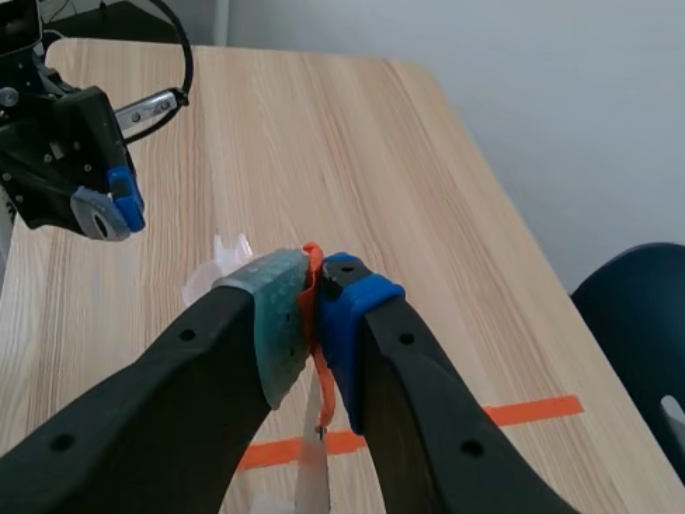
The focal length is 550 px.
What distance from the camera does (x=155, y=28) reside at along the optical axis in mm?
1344

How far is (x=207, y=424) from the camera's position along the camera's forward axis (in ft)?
0.287

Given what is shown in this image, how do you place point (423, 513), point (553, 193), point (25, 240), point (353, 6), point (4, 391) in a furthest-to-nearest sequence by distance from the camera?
point (353, 6)
point (553, 193)
point (25, 240)
point (4, 391)
point (423, 513)

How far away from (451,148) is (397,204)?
16.8 cm

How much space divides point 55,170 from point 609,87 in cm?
90.0

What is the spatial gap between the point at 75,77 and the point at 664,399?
2.853ft

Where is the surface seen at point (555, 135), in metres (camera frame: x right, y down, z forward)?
(0.407, -0.232, 1.033)

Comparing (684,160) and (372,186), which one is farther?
(684,160)

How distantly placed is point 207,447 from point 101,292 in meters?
0.493

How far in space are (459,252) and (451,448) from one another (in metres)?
0.607

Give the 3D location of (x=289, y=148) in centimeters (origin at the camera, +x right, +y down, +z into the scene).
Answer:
(-7.0, -14.5, 73.7)

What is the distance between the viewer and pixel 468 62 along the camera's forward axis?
108.7 cm

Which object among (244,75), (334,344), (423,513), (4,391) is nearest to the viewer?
(423,513)

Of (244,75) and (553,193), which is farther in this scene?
(553,193)

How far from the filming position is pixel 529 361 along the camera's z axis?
564mm

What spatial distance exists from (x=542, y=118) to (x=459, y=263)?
53.7 centimetres

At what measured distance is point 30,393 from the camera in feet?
1.501

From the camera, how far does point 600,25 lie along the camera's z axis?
0.886m

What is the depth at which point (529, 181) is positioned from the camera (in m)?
1.121

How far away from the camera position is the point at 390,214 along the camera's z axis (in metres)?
0.683

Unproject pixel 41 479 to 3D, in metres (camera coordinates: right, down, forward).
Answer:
(-0.032, 0.024, 0.059)

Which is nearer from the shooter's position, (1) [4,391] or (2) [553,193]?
(1) [4,391]

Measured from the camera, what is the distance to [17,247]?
21.78 inches
